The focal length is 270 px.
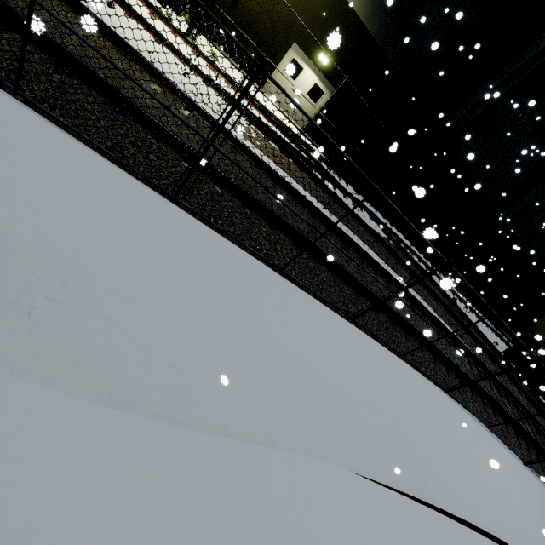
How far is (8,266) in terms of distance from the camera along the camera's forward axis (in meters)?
2.21

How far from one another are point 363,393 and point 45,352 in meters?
4.22

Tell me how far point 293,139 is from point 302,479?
11108 mm

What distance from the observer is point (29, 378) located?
81.0 inches

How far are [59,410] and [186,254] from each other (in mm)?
2157

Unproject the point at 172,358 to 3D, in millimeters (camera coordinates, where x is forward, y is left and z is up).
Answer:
(2721, 999, -854)

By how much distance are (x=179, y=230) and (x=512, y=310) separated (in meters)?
32.2

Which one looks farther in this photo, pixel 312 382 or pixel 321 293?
pixel 321 293

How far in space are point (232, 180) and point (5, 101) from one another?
2965mm

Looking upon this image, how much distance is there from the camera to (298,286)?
199 inches

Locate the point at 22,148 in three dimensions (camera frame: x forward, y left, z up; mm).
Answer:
(2857, 2621, 1299)

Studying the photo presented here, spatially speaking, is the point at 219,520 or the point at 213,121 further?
the point at 213,121

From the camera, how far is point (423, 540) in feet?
10.8

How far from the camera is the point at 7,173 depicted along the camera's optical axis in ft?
8.55

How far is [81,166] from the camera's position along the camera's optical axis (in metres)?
3.27

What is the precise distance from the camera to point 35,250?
2.39 meters

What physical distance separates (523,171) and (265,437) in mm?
22231

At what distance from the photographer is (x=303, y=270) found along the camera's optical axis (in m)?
5.42

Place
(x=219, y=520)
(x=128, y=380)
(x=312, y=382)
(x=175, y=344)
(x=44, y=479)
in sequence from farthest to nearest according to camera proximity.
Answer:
(x=312, y=382) > (x=175, y=344) > (x=128, y=380) > (x=219, y=520) > (x=44, y=479)

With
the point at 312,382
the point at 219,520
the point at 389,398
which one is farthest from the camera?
the point at 389,398

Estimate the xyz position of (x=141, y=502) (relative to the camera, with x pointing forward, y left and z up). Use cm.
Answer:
(179, 86, -151)

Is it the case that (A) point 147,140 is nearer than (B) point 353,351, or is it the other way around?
(A) point 147,140

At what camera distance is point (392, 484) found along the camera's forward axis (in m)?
4.05
